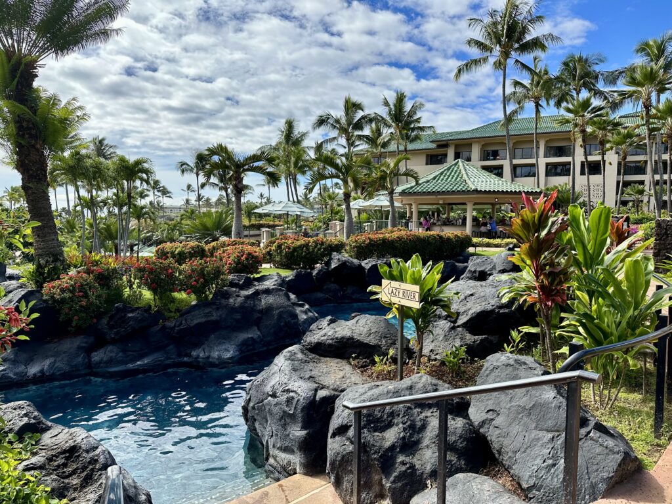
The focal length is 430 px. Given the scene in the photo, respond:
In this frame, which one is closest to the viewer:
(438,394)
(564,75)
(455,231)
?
(438,394)

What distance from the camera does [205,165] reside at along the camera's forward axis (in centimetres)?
2181

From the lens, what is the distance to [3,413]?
181 inches

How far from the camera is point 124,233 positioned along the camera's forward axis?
24.9 meters

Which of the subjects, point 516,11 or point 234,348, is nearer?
point 234,348

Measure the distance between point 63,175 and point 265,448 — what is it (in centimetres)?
1975

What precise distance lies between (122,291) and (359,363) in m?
7.88

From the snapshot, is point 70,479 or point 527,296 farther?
point 527,296

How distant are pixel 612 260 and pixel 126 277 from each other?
38.1 ft

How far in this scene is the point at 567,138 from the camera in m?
40.2

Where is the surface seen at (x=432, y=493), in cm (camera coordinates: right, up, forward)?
(76, -190, 338)

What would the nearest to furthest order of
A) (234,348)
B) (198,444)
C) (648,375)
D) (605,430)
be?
(605,430) < (648,375) < (198,444) < (234,348)

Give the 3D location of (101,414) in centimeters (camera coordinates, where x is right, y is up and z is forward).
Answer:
(-419, -290, 770)

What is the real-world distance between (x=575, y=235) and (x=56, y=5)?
1412 cm

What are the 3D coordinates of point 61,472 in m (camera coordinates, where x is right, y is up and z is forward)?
(-2.56, -2.06, 4.01)

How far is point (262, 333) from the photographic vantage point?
11219 millimetres

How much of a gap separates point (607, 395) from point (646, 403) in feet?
1.13

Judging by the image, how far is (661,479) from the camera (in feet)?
9.18

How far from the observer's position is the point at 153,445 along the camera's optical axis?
6586 mm

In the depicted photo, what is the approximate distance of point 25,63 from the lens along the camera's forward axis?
1170 cm

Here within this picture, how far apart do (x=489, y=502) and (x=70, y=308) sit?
33.3 feet

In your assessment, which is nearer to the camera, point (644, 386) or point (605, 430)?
point (605, 430)

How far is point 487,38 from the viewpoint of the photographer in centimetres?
2780
